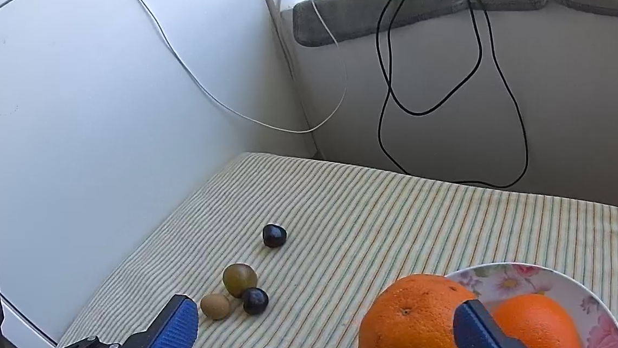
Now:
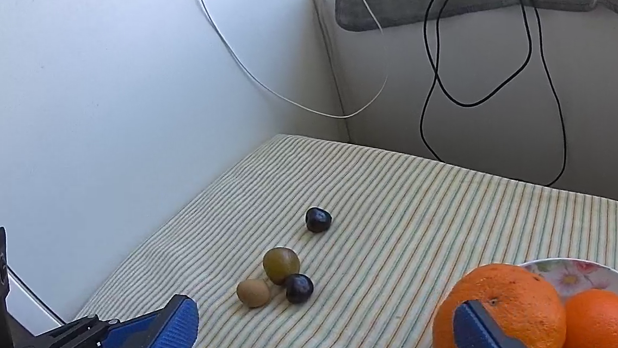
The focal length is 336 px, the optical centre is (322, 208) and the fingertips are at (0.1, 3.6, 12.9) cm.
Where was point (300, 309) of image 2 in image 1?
[257, 320]
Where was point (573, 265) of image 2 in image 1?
[513, 269]
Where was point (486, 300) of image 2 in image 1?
[401, 310]
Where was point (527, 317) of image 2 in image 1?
[437, 326]
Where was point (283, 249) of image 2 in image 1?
[241, 265]
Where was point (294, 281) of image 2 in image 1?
[250, 294]
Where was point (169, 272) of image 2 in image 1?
[144, 290]
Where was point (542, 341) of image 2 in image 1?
out of view
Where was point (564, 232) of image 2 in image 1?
[512, 235]
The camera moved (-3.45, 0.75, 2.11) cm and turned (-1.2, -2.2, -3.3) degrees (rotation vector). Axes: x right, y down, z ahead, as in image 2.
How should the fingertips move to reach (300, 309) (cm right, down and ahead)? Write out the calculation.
Match in image 1: (257, 320)
Lens distortion: too large to triangulate
Depth ≈ 26.4 cm
Right of the camera ≈ -1.8 cm
Down from the camera ≈ 8.3 cm
Offset = (right, down, depth) - fingertips = (-1.8, 8.3, 26.4) - (0.1, 3.6, 12.9) = (-1.9, 4.7, 13.5) cm
Is that point where the fingertips would close? no
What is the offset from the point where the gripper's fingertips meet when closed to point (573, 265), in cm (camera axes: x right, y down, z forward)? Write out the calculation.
Match in image 1: (513, 269)
Lens distortion: too large to triangulate
Depth ≈ 18.6 cm
Right of the camera ≈ 17.8 cm
Down from the camera ≈ 4.0 cm
Offset = (right, down, depth) - fingertips = (17.8, 4.0, 18.6) - (0.1, 3.6, 12.9) = (17.7, 0.4, 5.7) cm
Is that point where the fingertips would close? no
